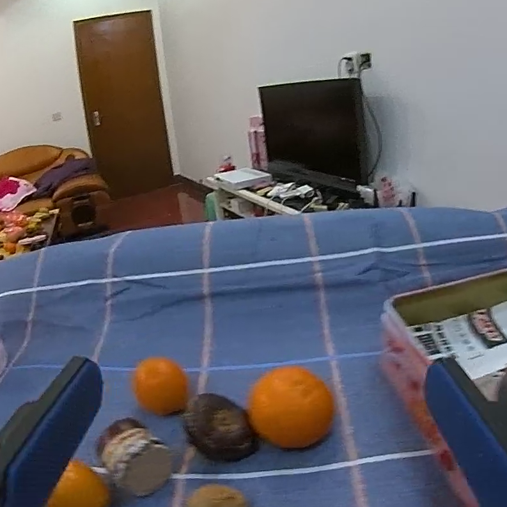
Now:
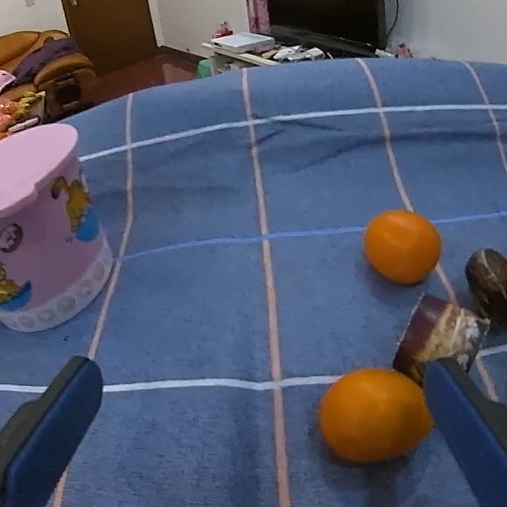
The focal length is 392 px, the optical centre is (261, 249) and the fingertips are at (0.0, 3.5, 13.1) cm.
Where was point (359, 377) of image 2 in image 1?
[70, 466]
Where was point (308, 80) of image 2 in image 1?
[154, 247]
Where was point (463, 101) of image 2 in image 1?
[291, 255]
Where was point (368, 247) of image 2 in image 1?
[134, 382]
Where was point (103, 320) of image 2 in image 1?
out of view
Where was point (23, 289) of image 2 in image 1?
out of view
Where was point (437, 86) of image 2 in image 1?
[267, 244]
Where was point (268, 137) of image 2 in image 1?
[119, 292]
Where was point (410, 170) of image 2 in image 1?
[219, 322]
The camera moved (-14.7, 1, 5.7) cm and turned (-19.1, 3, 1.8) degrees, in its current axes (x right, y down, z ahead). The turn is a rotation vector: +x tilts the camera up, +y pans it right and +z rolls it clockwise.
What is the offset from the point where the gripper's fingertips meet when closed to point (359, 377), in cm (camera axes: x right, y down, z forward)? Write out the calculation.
Match in image 1: (70, 466)
Lens distortion: too large to triangulate
Estimated depth ≈ 12.4 cm
Right of the camera ≈ 3.3 cm
Down from the camera ≈ 4.3 cm
Offset = (right, down, depth) - fingertips = (3.3, 4.3, 12.4) - (0.0, 3.5, 13.1) = (3.3, 0.8, -0.7) cm
Between the fingers? maybe
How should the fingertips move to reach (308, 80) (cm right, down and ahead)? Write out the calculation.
Match in image 1: (154, 247)
Lens distortion: noticeable, but triangulation still works here
With the camera's turn undone = (154, 247) rotated by (19.1, -3, -1.8) degrees = (122, 114)
Parallax in x = 122 - 308 = -186 px
Pixels from centre = 122 - 261 = -139 px
Depth = (focal length × move right - pixels from centre × move ahead) / parallax = (392 × (-14.7) - (-139) × 5.7) / (-186) = (-5762.4 - (-792.3)) / (-186) = -4970.1 / (-186) = 26.7 cm
Right of the camera ≈ 3.4 cm
Down from the camera ≈ -12.4 cm
Offset = (right, down, depth) - fingertips = (3.4, -12.4, 26.7) - (0.0, 3.5, 13.1) = (3.4, -15.9, 13.6) cm
Between the fingers? no
